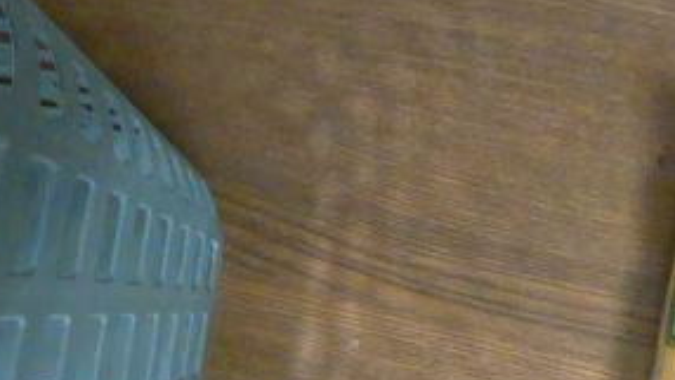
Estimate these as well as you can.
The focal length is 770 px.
distance camera pixel <317, 270>
In centimeters, please. A rough figure will do.
39 cm

I'd like the distance from the camera to pixel <277, 10>. In centimeters, please. A rough figure will do.
42 cm

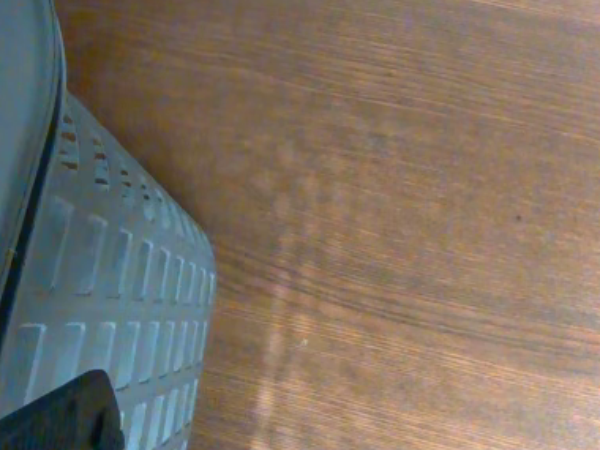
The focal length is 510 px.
distance camera pixel <30, 201>
In centimeters, please. A rough figure will do.
13 cm

I'd like the distance from the camera to the grey perforated plastic basket located at <24, 247>. In centimeters, please. A rough figure will do.
13 cm

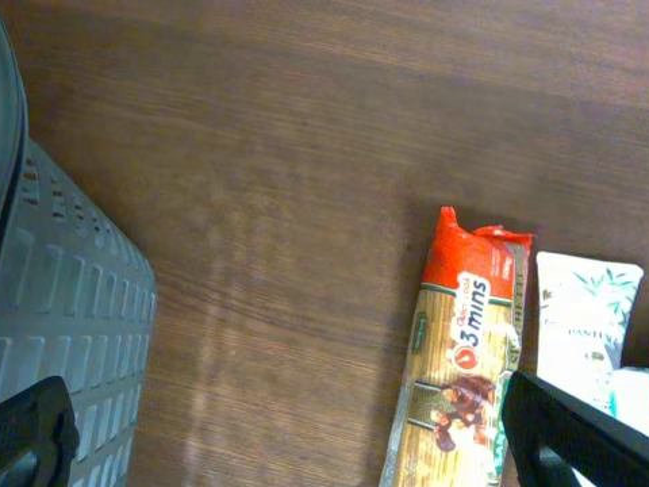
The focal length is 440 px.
distance camera the spaghetti pack located at <460, 365>
In centimeters, please. A rough figure will do.
33 cm

I'd like the distance from the camera to pixel <103, 122>. In centimeters, please. A rough figure will do.
41 cm

